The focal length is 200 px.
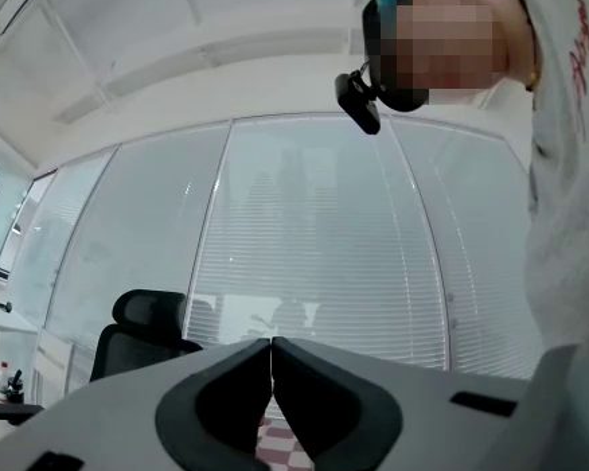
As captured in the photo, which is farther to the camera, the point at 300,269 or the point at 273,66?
the point at 273,66

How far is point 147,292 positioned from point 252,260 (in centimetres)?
46.6

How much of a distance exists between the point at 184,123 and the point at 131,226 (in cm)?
93.8

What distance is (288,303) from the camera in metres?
0.78

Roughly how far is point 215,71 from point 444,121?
2207mm

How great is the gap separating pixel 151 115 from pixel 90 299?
170.1 centimetres

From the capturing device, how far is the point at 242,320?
2.453ft

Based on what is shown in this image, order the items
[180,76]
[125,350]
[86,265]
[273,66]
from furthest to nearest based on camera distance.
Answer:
1. [180,76]
2. [273,66]
3. [86,265]
4. [125,350]

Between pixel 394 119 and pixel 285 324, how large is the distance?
4.857 feet

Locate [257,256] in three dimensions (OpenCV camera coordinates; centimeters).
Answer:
(-16.0, 9.1, 86.4)

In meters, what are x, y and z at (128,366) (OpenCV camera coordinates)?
(-0.590, 0.477, 0.506)

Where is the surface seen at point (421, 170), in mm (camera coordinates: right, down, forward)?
(736, -377, 1067)

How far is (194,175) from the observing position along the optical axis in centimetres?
108.8

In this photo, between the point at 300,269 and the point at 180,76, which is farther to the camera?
the point at 180,76

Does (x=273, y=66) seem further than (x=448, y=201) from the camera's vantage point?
Yes

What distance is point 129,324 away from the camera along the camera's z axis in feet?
1.97

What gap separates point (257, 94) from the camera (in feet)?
4.74

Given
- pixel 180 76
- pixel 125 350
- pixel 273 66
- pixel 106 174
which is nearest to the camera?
pixel 125 350

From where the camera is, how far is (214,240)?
902 millimetres

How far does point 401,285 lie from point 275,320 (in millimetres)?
539

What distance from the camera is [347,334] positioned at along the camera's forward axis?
719 mm

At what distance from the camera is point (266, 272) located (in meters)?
0.83

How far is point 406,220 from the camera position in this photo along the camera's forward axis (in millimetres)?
930
